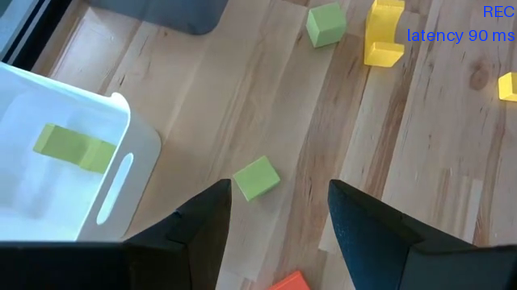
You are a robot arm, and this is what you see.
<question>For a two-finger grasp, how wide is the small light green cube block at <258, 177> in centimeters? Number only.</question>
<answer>3.6</answer>
